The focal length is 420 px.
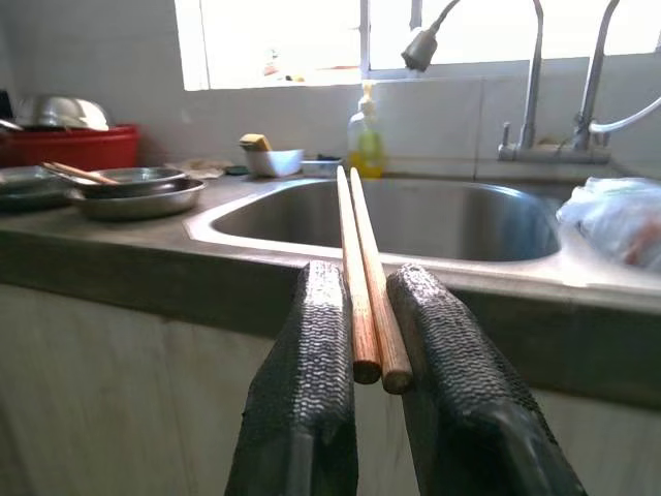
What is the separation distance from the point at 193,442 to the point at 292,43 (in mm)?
856

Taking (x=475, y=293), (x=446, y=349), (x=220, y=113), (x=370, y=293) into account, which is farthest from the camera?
(x=220, y=113)

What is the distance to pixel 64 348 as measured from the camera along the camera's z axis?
22.78 inches

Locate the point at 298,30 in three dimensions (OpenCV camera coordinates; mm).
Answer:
(-75, -489, 974)

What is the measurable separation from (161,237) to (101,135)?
1.788 feet

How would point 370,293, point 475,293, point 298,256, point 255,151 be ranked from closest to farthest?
point 370,293 → point 475,293 → point 298,256 → point 255,151

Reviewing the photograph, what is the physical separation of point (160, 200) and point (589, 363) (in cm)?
49.2

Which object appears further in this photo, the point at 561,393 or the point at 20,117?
the point at 20,117

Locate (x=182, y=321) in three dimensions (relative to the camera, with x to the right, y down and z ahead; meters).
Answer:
(-0.168, 0.091, 0.471)

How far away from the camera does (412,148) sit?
84.5 centimetres

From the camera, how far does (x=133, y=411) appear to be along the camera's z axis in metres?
0.57

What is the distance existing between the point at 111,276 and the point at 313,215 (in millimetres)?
407

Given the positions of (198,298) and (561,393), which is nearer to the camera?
(561,393)

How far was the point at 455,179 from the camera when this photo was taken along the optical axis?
808mm

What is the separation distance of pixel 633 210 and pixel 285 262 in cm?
35.9

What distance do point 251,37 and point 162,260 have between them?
2.559 ft

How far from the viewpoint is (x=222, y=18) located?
3.352 feet

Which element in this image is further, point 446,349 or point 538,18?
point 538,18

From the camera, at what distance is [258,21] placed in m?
1.00

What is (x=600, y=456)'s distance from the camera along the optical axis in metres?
0.34

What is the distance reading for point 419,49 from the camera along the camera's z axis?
0.58 meters

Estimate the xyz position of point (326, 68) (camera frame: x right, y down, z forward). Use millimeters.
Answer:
(-10, -399, 972)

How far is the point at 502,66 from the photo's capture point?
2.606ft
